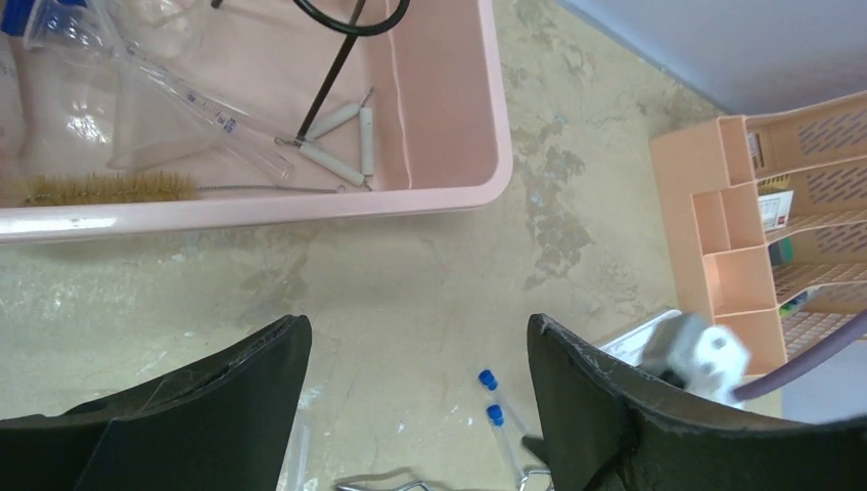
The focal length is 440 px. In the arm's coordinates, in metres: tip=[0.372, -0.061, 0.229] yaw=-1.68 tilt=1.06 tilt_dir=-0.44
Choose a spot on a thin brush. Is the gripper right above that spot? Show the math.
Thin brush: pixel (148, 186)
Where the gripper would land: (285, 316)
Error right in the image ≈ -0.094 m
Error up in the image ≈ 0.085 m
Image right, in the arm's axes = (cos(yaw), sin(yaw)) = (cos(-1.68), sin(-1.68)) = (-0.109, -0.994)
Image up, in the arm's axes = (-sin(yaw), cos(yaw)) = (0.994, -0.109)
Move = error right × image right + error up × image up = -0.094 × (-0.109, -0.994) + 0.085 × (0.994, -0.109) = (0.095, 0.084) m
Goal = tip + move = (0.372, -0.061) + (0.095, 0.084) = (0.467, 0.023) m
Distance to move = √(0.095² + 0.084²) = 0.127 m
Lined up (within 0.02 m)? 0.127 ≥ 0.02, so no
